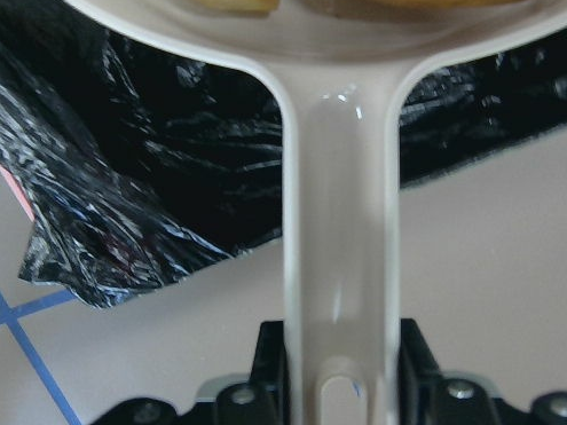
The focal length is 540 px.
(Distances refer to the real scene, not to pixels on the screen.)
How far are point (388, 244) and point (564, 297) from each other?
0.327 m

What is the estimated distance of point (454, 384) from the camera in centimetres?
11.2

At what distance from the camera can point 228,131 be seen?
1.054 ft

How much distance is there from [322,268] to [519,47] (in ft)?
0.694

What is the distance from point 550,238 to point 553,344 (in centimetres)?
8.9

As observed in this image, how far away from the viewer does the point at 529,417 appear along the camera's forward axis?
106 mm

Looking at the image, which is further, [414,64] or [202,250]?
[202,250]

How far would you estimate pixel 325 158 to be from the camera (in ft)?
0.483

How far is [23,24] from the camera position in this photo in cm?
29.0

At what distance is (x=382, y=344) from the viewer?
142 mm

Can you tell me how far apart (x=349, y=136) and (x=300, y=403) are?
0.239 ft

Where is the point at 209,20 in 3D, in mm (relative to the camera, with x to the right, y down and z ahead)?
(-26, -67, 187)

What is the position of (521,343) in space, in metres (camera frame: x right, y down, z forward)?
(0.189, 0.103, 0.416)

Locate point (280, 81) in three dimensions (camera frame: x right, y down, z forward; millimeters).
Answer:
(-1, -35, 146)

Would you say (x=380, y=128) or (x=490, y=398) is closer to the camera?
(x=490, y=398)

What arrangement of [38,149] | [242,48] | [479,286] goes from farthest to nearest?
1. [479,286]
2. [38,149]
3. [242,48]

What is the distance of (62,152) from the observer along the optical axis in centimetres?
28.4

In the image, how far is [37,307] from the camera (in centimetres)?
42.3

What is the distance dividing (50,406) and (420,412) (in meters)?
0.415

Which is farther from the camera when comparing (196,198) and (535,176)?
(535,176)

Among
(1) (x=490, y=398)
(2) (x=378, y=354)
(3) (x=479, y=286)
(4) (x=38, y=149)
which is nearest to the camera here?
(1) (x=490, y=398)

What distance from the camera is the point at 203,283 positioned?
41.2 cm

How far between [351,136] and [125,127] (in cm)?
19.5
